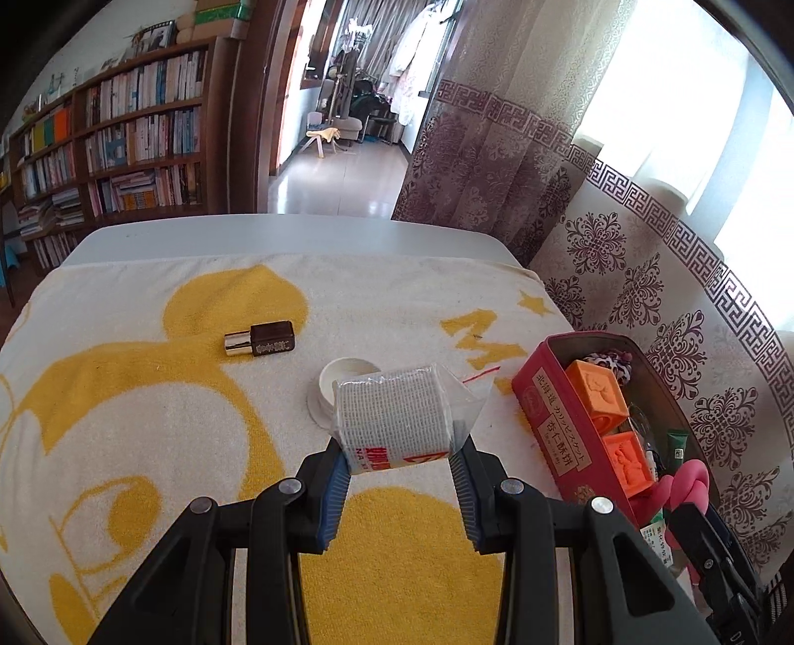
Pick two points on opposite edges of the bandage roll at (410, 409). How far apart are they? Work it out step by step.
Physical size: about 3.7 cm
Edges: (405, 367), (418, 464)
Size in the image = sqrt((418 - 405)^2 + (464 - 367)^2) = 98 px
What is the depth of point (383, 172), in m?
2.754
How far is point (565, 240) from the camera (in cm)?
48.7
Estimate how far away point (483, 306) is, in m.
0.356
